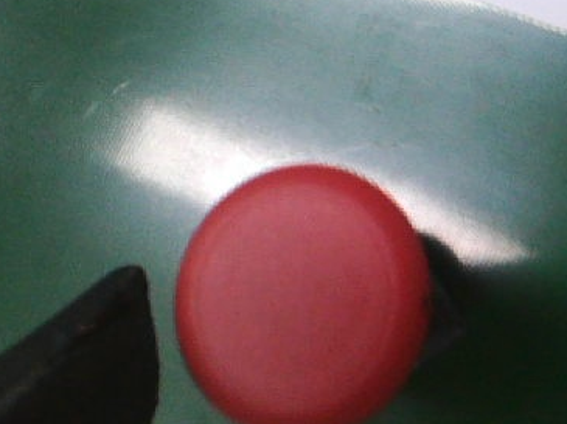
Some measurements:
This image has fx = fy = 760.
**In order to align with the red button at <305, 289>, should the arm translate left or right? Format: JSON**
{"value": "left"}

